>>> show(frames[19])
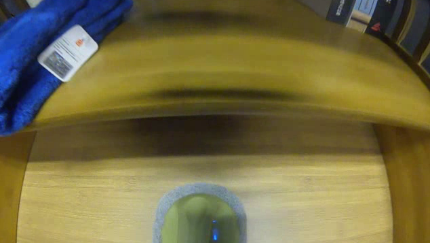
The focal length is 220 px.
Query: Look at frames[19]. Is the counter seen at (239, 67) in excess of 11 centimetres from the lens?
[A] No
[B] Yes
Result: [B]
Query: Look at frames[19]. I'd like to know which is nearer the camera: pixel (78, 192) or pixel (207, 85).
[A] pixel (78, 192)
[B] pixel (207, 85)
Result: [B]
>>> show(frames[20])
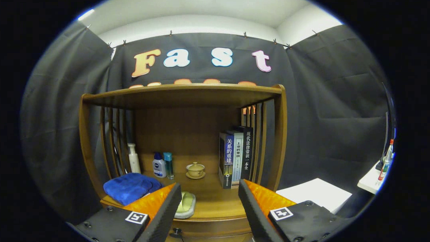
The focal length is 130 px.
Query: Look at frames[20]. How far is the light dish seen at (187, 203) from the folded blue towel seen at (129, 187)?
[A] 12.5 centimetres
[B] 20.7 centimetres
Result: [B]
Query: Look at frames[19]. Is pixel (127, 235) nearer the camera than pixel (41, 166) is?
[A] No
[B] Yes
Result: [B]
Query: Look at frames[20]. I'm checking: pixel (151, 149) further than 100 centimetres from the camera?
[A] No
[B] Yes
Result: [A]
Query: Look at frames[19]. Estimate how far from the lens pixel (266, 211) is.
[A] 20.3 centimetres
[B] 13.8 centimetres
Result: [A]
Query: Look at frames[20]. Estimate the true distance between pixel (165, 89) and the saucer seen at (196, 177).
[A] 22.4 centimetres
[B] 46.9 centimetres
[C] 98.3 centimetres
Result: [B]
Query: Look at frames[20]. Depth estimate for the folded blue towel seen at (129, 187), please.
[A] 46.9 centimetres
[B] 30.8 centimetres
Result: [B]
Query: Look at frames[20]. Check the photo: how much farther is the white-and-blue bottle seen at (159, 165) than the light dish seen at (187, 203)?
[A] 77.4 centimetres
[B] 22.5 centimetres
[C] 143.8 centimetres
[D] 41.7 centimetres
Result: [B]
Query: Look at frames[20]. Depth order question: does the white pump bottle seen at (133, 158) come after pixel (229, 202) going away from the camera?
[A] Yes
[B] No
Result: [A]
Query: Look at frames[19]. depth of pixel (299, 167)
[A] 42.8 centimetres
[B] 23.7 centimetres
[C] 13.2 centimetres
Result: [B]
